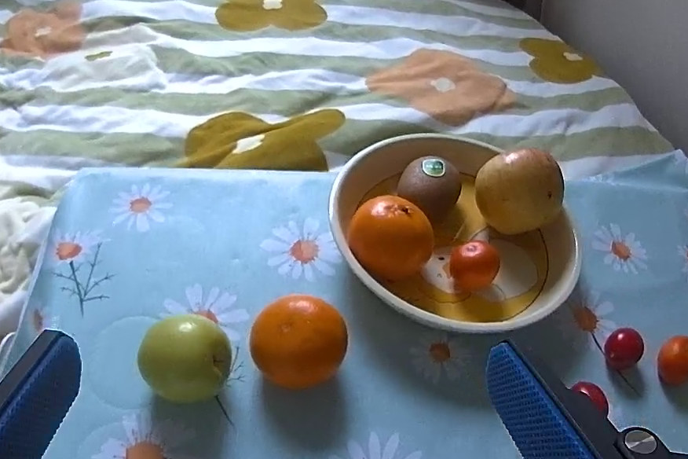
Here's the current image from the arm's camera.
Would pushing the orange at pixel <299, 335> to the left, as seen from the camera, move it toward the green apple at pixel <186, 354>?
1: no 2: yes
2
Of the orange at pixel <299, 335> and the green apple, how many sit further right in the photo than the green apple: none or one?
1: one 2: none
1
